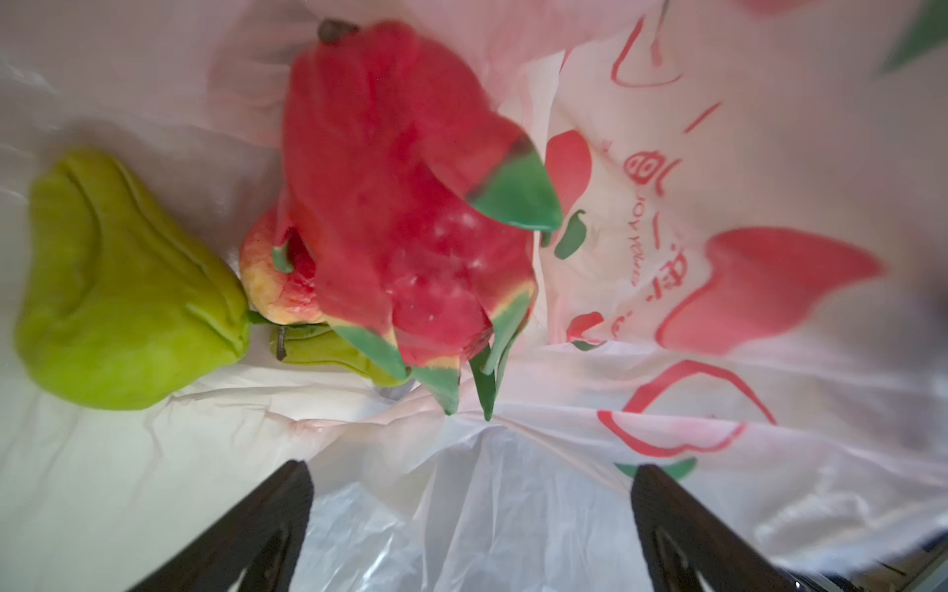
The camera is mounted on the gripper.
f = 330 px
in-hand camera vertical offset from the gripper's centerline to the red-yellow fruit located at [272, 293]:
Up 2.3 centimeters.
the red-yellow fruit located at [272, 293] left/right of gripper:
Left.
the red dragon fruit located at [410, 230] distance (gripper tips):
7.0 centimeters.
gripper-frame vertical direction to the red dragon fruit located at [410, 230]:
Up.
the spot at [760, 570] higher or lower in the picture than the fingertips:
Lower.
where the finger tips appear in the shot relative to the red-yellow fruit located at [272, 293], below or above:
Below.
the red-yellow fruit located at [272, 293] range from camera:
14.5 centimeters.
